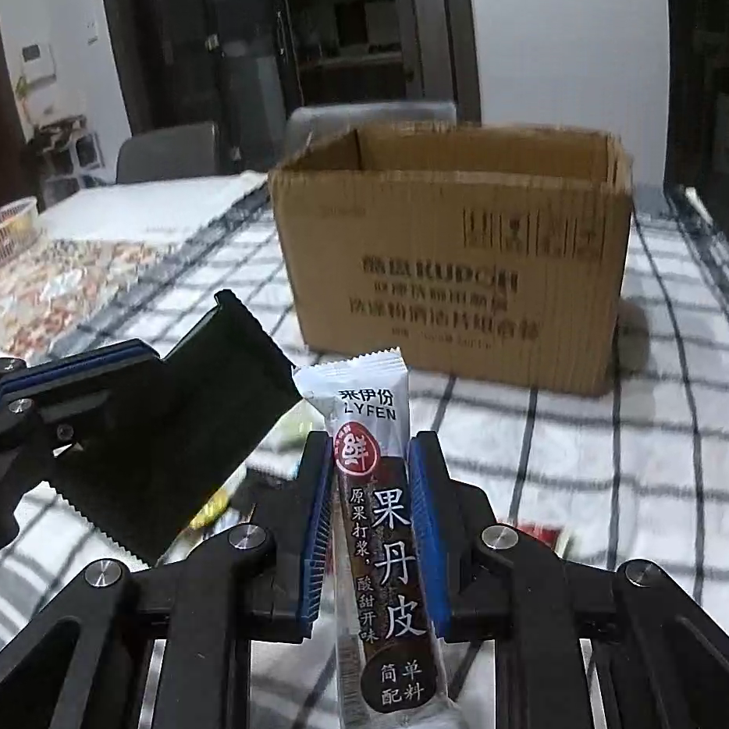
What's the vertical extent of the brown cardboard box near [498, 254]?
15.1 centimetres

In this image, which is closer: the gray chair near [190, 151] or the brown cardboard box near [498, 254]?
The brown cardboard box

